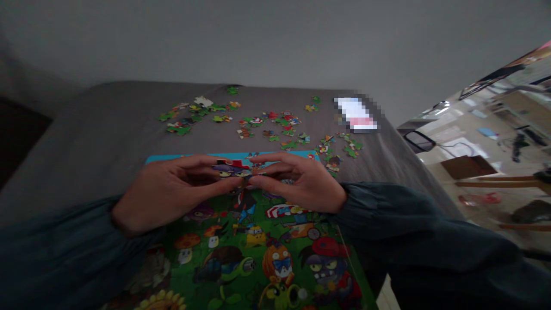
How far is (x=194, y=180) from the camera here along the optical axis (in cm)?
18.2

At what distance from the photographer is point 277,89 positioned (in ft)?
1.242

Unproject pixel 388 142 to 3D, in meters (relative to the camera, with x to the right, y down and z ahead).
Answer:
(0.270, -0.043, 0.343)

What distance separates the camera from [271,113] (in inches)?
12.97

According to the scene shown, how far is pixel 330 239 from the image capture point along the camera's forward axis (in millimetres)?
201

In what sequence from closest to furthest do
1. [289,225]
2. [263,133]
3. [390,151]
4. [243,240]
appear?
[243,240] < [289,225] < [263,133] < [390,151]

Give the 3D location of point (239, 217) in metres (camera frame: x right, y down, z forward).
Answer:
(-0.058, 0.118, 0.198)

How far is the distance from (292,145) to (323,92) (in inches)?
10.47

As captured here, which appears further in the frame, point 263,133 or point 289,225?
point 263,133

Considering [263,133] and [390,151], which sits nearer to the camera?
[263,133]

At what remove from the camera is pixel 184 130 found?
0.261 m

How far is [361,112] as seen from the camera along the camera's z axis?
0.400 meters

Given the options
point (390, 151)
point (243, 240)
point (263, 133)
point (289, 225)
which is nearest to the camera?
point (243, 240)

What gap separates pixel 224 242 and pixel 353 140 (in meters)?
0.351

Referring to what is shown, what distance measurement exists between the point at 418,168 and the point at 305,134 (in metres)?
0.275

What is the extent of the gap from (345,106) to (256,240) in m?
0.452

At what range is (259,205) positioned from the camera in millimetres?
213

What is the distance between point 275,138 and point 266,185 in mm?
166

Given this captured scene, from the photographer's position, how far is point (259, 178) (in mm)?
157

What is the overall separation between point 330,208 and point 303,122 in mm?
255

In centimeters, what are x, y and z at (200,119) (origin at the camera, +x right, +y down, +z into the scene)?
(-16.1, -9.7, 28.1)

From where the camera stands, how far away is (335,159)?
0.288 meters
